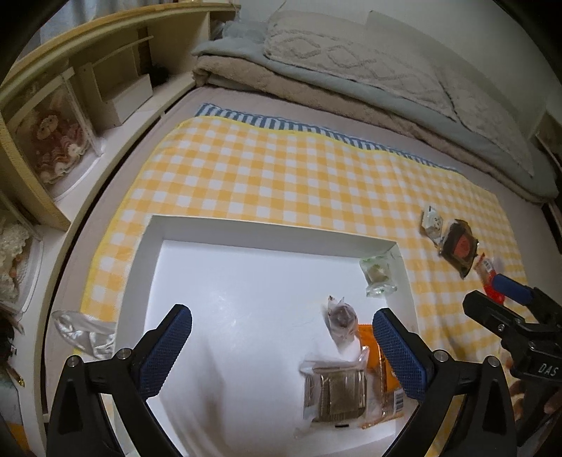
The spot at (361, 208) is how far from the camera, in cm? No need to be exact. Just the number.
35
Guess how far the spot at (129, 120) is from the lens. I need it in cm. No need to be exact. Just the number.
36
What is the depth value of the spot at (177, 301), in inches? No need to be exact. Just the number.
9
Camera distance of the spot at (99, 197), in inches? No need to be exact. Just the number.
11
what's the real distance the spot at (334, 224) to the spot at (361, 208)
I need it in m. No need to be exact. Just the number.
0.07
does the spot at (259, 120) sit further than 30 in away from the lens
No.
